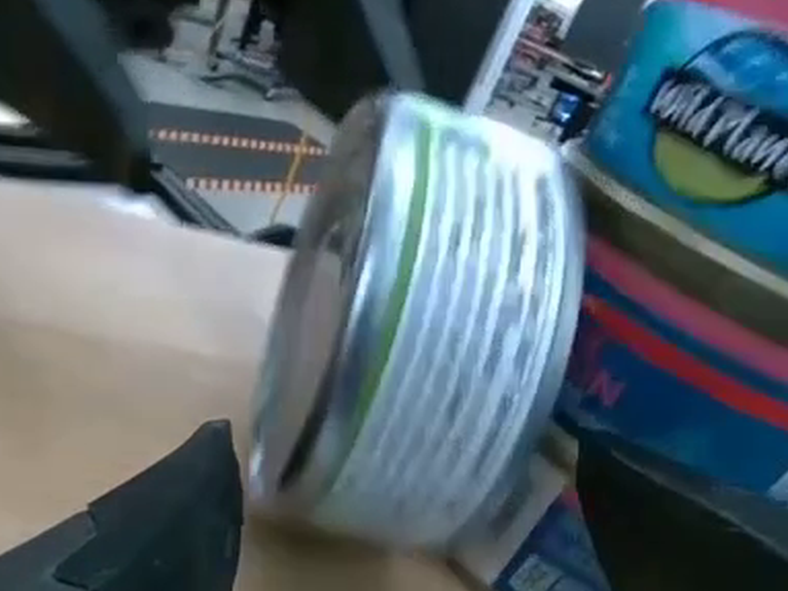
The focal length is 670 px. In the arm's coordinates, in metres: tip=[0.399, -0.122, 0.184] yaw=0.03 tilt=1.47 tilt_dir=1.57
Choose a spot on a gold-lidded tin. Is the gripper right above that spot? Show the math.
Gold-lidded tin: at (422, 328)
Where the gripper would land: (422, 453)
Gap right in the image ≈ -0.010 m
Gap up in the image ≈ -0.005 m (measured in the arm's xy plane; from this camera angle, the point appears above the landing spot)
Image right, in the arm's axes = (cos(yaw), sin(yaw)) = (cos(0.03), sin(0.03)) = (1.000, 0.030)
Image up, in the arm's axes = (-sin(yaw), cos(yaw)) = (-0.030, 1.000)
Move = gap right * image right + gap up * image up = -0.010 * (1.000, 0.030) + (-0.005) * (-0.030, 1.000) = (-0.010, -0.005) m
New position = tip + move = (0.399, -0.122) + (-0.010, -0.005) = (0.389, -0.127) m
Distance to move = sqrt((-0.010)^2 + (-0.005)^2) = 0.011 m
Lined up (within 0.02 m)? 0.011 < 0.02, so yes
